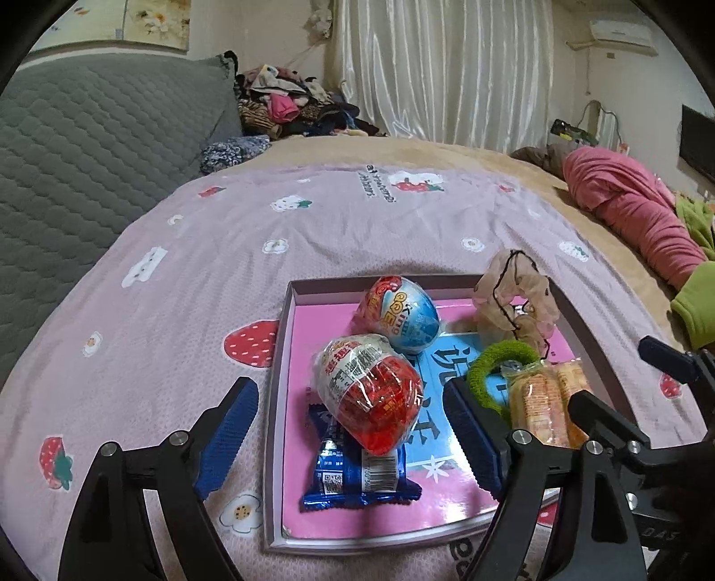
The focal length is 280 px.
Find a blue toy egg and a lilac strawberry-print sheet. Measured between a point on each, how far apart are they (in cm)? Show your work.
Blue toy egg: at (405, 315), depth ≈ 20.9 cm
Lilac strawberry-print sheet: at (313, 224), depth ≈ 39.7 cm
Offset across the image ≈ 16.3 cm
Depth offset = 39.7 − 20.9 = 18.8 cm
Total distance = √(offset across the image² + depth offset²) = √(16.3² + 18.8²) = 24.9 cm
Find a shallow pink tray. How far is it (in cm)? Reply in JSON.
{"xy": [286, 389], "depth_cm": 20.5}
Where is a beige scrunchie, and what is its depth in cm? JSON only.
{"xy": [514, 295], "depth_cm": 22.4}
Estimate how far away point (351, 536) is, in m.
0.128
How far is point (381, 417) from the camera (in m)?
0.134
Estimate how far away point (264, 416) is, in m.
0.190
